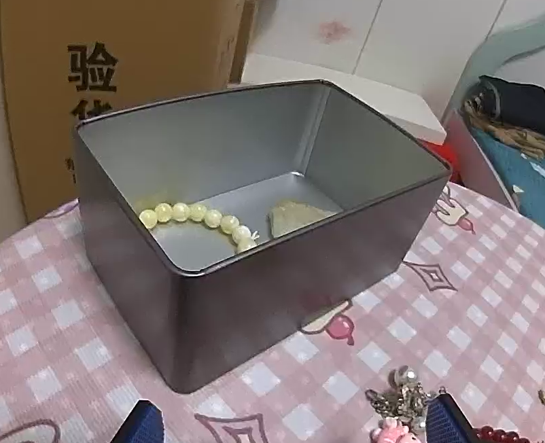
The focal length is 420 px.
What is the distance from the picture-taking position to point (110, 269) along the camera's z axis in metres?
0.157

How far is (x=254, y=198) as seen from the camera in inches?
9.58

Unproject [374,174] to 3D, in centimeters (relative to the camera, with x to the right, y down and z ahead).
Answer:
(5.5, -2.7, 22.5)

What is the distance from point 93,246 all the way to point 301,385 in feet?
0.347

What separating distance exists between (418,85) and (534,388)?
1438 millimetres

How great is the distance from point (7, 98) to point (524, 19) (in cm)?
157.5

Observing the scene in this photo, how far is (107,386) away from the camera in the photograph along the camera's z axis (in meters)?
0.143

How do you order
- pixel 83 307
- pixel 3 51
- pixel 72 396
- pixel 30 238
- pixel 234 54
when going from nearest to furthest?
1. pixel 72 396
2. pixel 83 307
3. pixel 30 238
4. pixel 3 51
5. pixel 234 54

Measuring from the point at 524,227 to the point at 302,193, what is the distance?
0.188 m

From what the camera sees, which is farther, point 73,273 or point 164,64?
point 164,64

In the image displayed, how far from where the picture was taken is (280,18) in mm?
1306

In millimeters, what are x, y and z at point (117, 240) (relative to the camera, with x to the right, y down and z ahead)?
(-52, 5, 136)

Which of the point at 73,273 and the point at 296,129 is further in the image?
the point at 296,129

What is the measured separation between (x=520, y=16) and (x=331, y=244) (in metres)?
1.548

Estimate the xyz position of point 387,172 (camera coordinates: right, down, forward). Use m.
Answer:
(0.060, -0.027, 0.217)

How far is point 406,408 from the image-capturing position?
0.156 metres

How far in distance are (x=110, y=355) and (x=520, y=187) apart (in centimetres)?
114.9

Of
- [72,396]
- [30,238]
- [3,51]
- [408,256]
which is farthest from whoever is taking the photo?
[3,51]

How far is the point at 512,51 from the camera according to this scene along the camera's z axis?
1.255 meters

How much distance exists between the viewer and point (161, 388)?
147 millimetres

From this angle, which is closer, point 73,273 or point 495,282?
point 73,273

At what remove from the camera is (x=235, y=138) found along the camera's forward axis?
0.218m

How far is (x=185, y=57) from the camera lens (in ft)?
2.315
